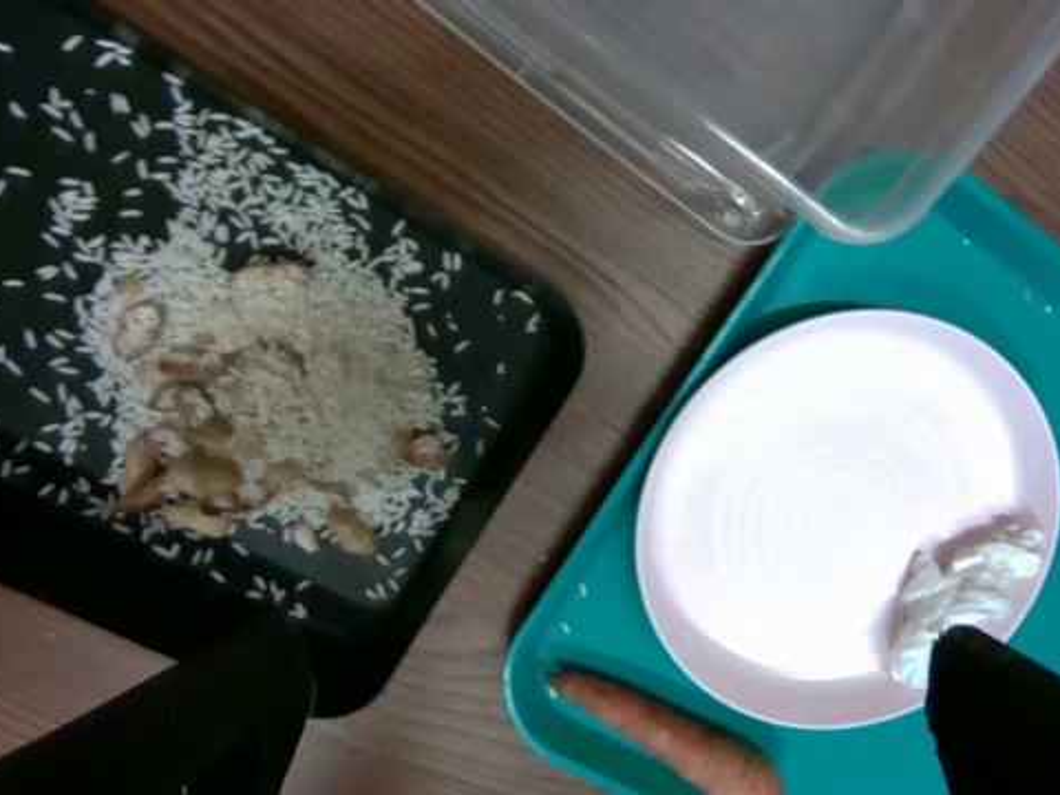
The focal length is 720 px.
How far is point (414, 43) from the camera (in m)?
0.261
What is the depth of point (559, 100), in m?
0.268
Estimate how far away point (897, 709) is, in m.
0.320
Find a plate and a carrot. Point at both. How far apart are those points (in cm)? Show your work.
Plate: at (857, 442), depth ≈ 30.5 cm
Carrot: at (716, 762), depth ≈ 31.7 cm
Offset across the image ≈ 15.4 cm
Depth offset = 31.7 − 30.5 = 1.2 cm
Straight-line distance = √(offset across the image² + depth offset²) = √(15.4² + 1.2²) = 15.4 cm
